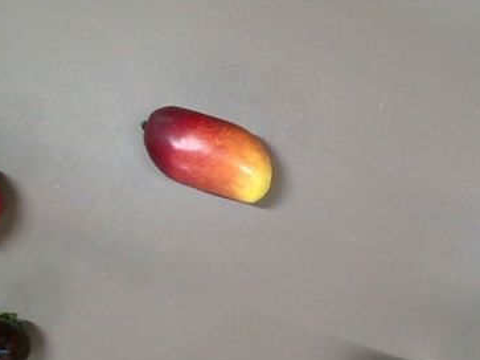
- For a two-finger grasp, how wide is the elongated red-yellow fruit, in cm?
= 5.9
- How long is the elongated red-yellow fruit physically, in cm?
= 11.4
